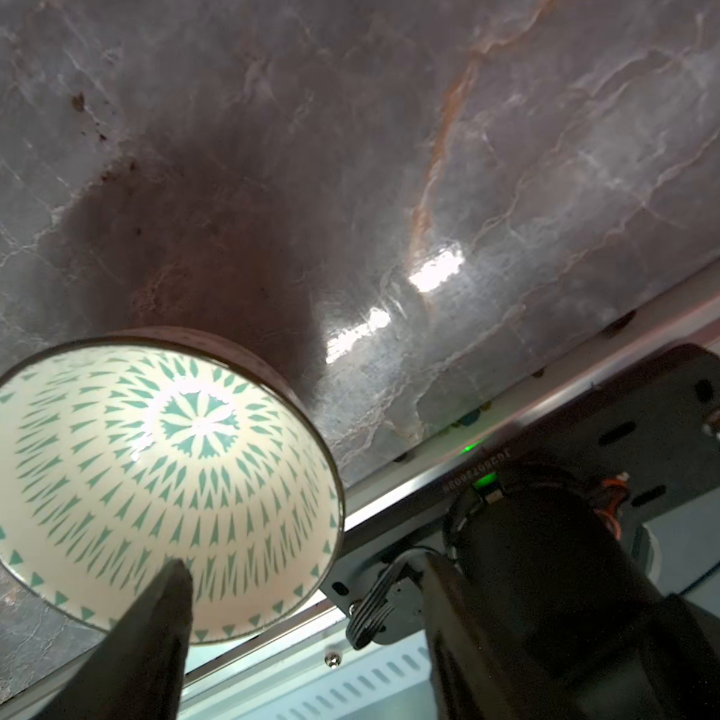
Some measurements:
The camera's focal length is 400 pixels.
the green lattice bowl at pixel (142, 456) left/right of gripper = Left
the green lattice bowl along-axis offset from the jaw tips = 76 millimetres
